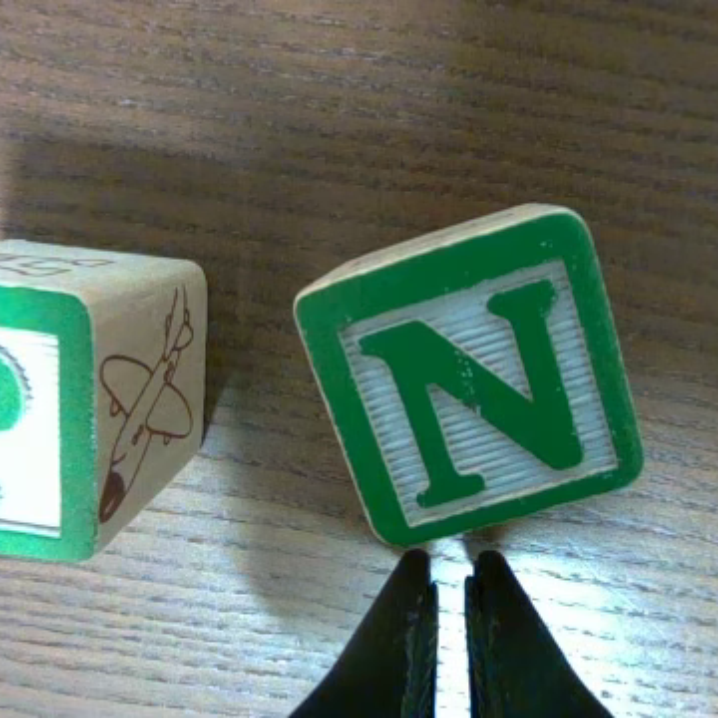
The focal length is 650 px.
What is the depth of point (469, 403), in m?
0.065
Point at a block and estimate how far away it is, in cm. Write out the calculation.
Location: (455, 328)
Edges: (332, 416), (614, 334)
Apparent size = sqrt((614 - 332)^2 + (416 - 334)^2) = 294 px
Actual size ≈ 2.9 cm
Distance = focal length * actual size / apparent size = 650 * 2.9 / 294 = 6.4 cm
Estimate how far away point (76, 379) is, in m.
0.066
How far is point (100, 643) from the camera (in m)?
0.110
